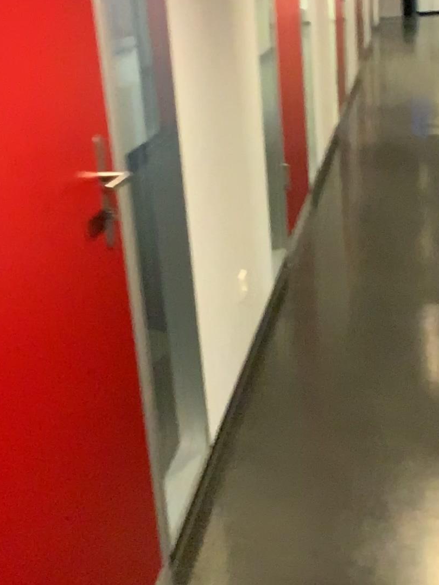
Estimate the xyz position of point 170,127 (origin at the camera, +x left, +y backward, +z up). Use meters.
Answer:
(0.13, -2.18, 0.42)

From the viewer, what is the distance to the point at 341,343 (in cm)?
335

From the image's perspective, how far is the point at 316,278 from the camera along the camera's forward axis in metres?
3.99

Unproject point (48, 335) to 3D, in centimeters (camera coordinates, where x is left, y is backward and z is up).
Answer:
(28, -140, -7)

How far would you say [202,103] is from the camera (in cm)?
245

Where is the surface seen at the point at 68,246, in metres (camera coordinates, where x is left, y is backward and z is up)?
(0.26, -1.48, 0.08)

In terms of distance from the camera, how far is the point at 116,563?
174cm

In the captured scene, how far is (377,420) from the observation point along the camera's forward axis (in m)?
2.81

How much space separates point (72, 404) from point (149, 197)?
2.26 feet

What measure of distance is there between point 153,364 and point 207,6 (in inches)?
44.0

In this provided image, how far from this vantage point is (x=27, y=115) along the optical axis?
1.31 metres

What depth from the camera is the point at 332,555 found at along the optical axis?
2.23 metres

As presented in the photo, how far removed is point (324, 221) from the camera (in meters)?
4.81

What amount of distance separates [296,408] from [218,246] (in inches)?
25.4

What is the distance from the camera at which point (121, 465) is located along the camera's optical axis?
69.3 inches
